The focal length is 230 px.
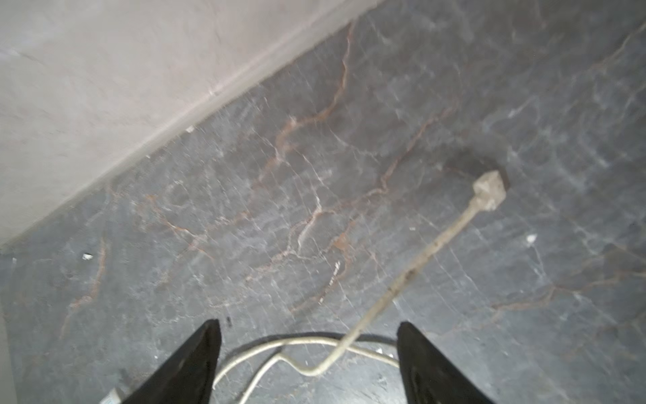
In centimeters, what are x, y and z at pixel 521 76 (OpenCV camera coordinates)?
(11.5, -6.4, 12.4)

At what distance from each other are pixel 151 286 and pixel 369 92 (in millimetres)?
272

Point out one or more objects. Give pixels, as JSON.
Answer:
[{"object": "thin white cable", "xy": [419, 265]}]

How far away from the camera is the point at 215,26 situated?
14.6cm

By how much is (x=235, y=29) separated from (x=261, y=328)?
0.688 ft

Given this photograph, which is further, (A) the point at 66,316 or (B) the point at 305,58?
(A) the point at 66,316

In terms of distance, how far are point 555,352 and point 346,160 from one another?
0.15 metres

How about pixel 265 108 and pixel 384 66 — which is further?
pixel 265 108

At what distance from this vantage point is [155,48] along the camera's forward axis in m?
0.15

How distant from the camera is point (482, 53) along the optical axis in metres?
0.13

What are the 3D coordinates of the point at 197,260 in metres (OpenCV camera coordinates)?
(-0.107, 0.051, 0.214)

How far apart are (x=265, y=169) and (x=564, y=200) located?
7.23 inches

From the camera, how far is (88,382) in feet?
0.95

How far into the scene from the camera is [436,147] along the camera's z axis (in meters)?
0.14

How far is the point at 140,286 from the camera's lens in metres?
0.25

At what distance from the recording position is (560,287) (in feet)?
0.39

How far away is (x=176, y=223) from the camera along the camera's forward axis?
0.734 feet
